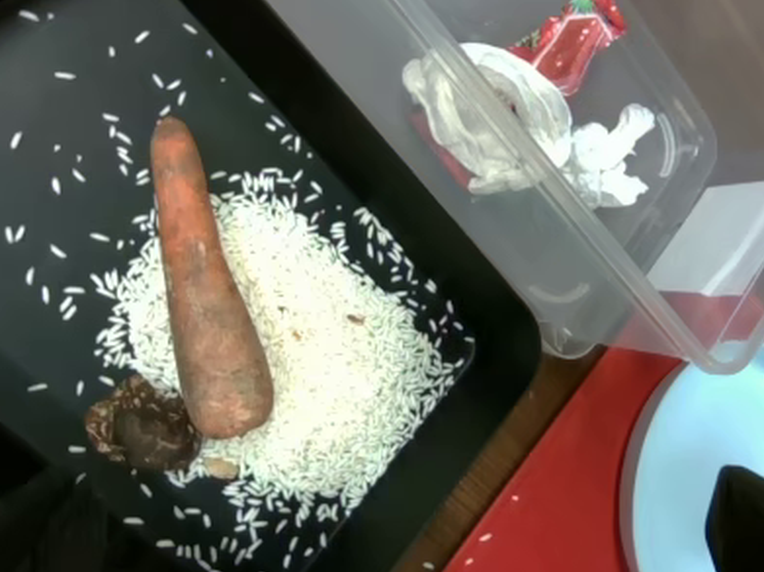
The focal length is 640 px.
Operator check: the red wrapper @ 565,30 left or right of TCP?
right

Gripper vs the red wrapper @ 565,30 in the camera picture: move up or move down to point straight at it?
up

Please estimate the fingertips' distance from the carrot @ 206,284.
161 mm

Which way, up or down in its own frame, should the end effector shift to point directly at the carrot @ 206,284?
down

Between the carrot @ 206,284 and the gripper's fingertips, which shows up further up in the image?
the carrot @ 206,284

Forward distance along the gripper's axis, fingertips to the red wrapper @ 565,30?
269 mm

